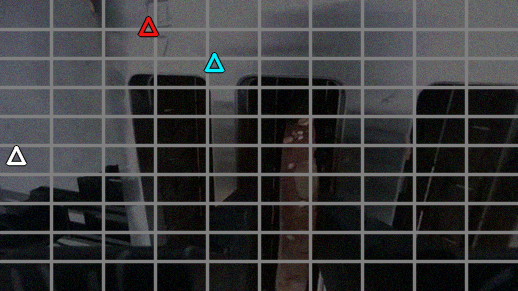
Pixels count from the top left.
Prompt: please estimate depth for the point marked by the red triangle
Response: About 8.7 cm.

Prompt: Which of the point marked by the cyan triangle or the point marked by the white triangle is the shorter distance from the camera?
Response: The point marked by the cyan triangle.

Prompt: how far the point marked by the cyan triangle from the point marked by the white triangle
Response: About 48.2 cm.

